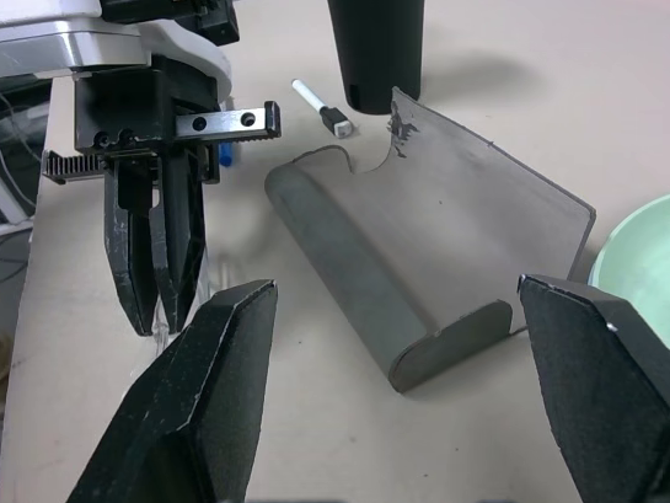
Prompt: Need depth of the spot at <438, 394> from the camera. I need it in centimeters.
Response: 17.9

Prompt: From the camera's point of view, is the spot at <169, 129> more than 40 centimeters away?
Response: no

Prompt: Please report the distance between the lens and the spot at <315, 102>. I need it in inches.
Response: 14.0

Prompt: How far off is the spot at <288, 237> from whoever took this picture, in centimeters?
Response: 26.0

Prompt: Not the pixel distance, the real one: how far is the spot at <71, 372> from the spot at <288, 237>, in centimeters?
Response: 11.8

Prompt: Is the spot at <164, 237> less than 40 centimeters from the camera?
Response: yes

